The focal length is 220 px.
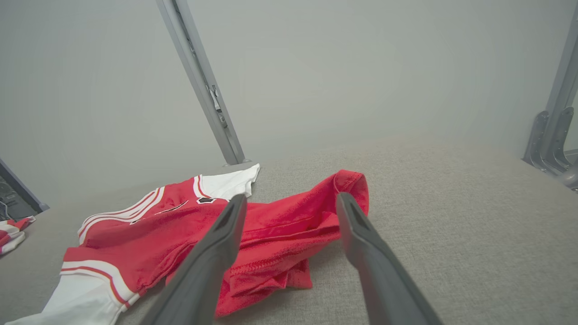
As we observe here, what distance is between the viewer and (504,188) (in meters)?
0.24

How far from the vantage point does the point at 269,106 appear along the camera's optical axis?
695 millimetres

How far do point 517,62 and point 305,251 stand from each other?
788mm

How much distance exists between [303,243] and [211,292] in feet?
0.36

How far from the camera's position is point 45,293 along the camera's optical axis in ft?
0.85

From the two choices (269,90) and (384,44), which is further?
(269,90)

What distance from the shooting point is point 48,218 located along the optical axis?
473 millimetres

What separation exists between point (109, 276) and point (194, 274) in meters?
0.26

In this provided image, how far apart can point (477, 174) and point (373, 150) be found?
5.91 inches

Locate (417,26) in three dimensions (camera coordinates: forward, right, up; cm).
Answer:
(54.5, 32.0, 38.9)

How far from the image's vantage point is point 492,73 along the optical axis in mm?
574

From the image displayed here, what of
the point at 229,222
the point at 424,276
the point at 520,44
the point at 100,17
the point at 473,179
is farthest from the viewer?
the point at 100,17

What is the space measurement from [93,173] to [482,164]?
46.74 inches

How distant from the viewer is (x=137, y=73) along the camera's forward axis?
659mm

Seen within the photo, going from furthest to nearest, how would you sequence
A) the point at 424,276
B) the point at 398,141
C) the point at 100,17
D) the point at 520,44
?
the point at 100,17
the point at 520,44
the point at 398,141
the point at 424,276

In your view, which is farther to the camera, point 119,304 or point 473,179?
point 473,179

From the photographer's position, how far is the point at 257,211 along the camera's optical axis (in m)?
0.21

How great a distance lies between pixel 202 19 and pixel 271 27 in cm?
18.7

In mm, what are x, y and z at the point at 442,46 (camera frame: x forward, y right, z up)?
(560, 394, 348)

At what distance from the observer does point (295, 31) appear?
58.2 centimetres

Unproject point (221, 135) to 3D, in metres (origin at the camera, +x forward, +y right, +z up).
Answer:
(0.757, -0.229, 0.154)

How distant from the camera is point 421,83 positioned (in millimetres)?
613

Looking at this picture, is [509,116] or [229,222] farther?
[509,116]
